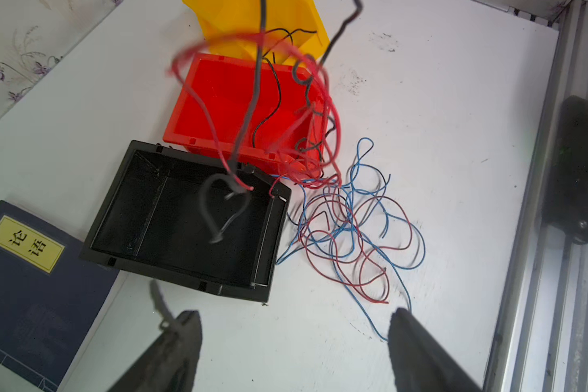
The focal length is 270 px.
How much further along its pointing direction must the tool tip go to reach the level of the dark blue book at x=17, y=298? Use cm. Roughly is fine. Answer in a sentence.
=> To be level with the dark blue book at x=17, y=298, the gripper must still advance 14 centimetres.
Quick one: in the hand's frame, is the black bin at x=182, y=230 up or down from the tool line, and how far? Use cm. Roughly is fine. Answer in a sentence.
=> The up/down move of the end effector in its own frame that lines it up with the black bin at x=182, y=230 is 13 centimetres down.
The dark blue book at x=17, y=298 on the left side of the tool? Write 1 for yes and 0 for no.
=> 1
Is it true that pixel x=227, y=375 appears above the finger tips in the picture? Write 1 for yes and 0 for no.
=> 0.
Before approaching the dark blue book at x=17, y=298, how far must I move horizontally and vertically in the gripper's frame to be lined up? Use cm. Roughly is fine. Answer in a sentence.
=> The alignment correction needed for the dark blue book at x=17, y=298 in the gripper's own frame is 31 centimetres to the left and 17 centimetres down.
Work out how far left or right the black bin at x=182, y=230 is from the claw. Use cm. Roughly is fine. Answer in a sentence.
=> Compared with the fingertips, the black bin at x=182, y=230 sits off to the side by 14 centimetres to the left.
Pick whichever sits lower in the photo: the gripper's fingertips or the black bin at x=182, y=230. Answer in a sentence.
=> In the photo, the gripper's fingertips appear lower than the black bin at x=182, y=230.
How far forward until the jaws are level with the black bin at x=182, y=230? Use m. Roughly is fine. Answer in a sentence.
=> Along where the gripper points, the separation between its tips and the black bin at x=182, y=230 is 0.20 metres.
